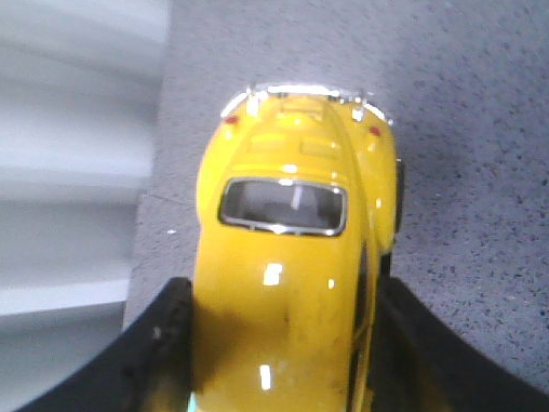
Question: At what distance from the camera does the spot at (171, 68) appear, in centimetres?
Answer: 45.0 cm.

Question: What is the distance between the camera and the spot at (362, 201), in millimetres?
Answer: Close to 108 mm.

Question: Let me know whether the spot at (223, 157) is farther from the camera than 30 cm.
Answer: No

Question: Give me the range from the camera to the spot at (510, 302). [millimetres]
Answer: Around 269 mm.

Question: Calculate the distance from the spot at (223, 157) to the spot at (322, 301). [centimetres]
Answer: I'd say 3.8 cm.

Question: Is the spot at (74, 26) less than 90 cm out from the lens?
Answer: Yes

